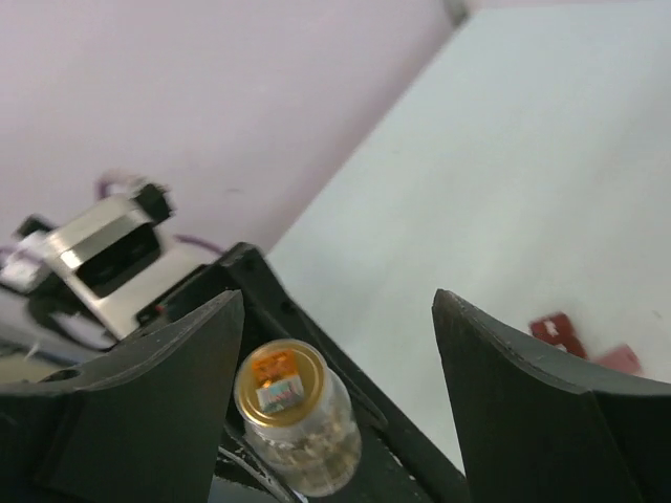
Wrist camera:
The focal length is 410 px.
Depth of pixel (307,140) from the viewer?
approximately 82.1 cm
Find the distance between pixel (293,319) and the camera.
approximately 23.7 cm
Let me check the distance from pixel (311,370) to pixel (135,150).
approximately 62.4 cm
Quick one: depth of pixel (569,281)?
approximately 46.4 cm
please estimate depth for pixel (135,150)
approximately 66.1 cm
